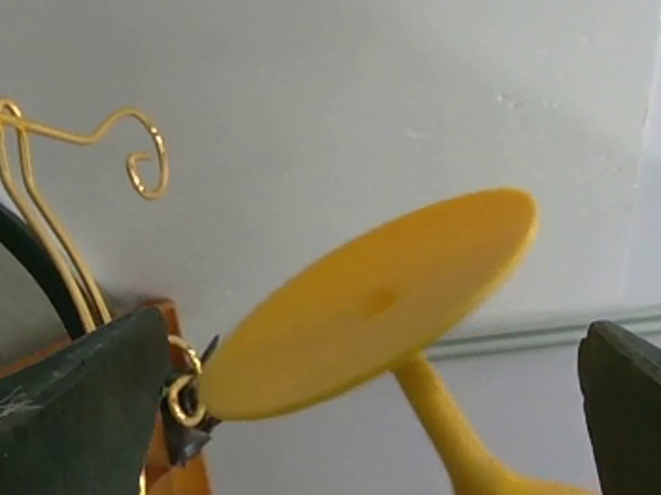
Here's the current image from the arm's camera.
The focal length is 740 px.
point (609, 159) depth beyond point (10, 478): 57 centimetres
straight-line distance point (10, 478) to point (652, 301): 92 centimetres
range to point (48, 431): 10 centimetres
